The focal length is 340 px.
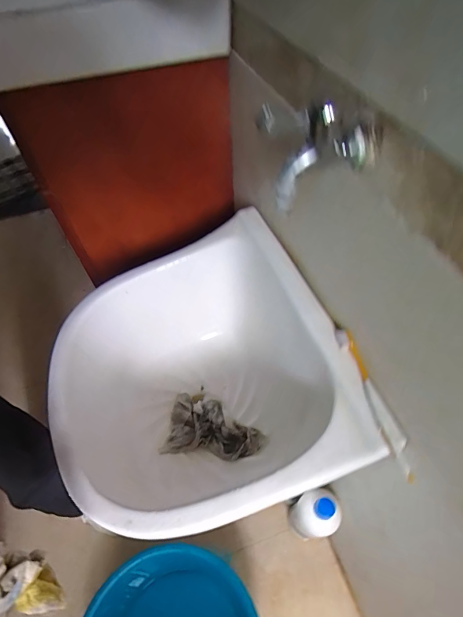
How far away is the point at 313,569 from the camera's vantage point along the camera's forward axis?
2.538 ft

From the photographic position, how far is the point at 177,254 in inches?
23.67

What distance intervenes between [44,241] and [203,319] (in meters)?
1.217

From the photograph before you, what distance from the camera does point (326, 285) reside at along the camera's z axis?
45.8 cm

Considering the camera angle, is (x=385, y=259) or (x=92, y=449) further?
(x=92, y=449)

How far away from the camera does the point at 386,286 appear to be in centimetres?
34.0

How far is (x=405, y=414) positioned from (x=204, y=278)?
0.419m

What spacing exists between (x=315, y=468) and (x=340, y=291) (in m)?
0.210

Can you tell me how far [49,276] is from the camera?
147.9 cm

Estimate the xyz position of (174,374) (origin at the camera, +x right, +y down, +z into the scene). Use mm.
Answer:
(-123, 143, 744)

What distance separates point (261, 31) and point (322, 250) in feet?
0.928

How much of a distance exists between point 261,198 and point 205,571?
72.6 cm

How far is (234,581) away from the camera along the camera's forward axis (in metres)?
0.666

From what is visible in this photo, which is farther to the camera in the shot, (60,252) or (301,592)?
(60,252)

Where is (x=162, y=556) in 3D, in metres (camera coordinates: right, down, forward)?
(-0.139, 0.504, 0.695)

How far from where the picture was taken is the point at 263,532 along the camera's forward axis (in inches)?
32.21

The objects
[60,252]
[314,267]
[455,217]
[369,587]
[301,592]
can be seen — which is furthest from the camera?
[60,252]

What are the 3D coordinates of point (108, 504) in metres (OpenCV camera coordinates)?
(-0.141, 0.226, 0.395)

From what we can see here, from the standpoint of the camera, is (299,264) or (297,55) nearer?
(297,55)

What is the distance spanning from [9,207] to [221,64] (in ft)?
4.892

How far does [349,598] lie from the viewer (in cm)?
73.8

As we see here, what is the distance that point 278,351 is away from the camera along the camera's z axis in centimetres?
70.2

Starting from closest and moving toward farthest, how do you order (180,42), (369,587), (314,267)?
(314,267)
(180,42)
(369,587)
